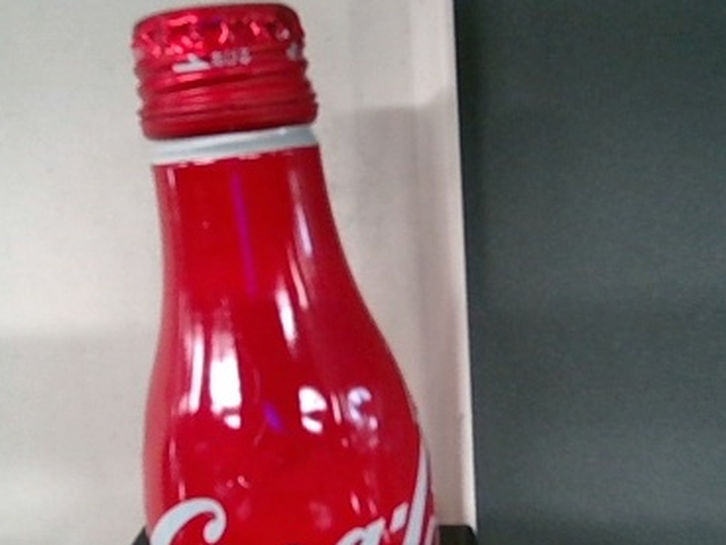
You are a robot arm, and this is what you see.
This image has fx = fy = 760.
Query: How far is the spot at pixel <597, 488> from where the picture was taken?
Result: Close to 18.5 cm.
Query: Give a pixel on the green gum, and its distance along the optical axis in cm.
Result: I can't tell, because I don't see any green gum.
